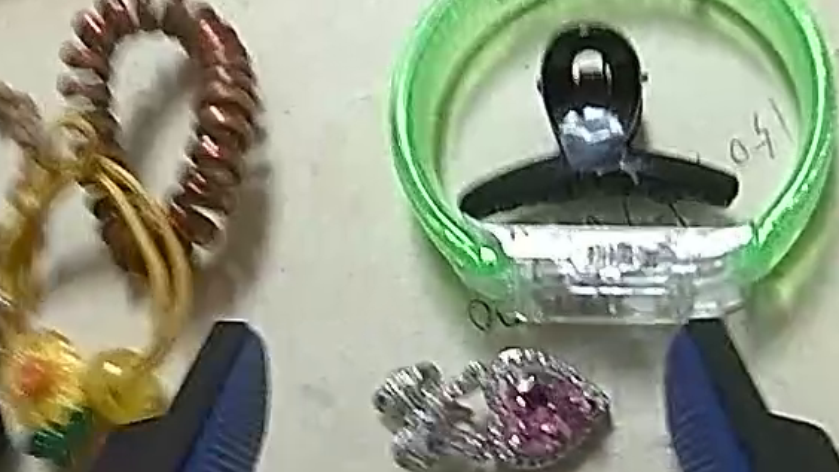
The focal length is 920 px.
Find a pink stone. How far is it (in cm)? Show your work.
Position in the image: (557, 419)
Opposite edges: (503, 434), (580, 388)
Size in the image = √((580 − 503)² + (434 − 388)²) = 90 px
Real size ≈ 1.3 cm
Depth = focal length × real size ÷ size in the image = 920 × 1.3 ÷ 90 = 13.3 cm
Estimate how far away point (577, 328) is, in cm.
14.2
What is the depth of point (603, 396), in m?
0.134
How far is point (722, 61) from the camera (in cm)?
16.1
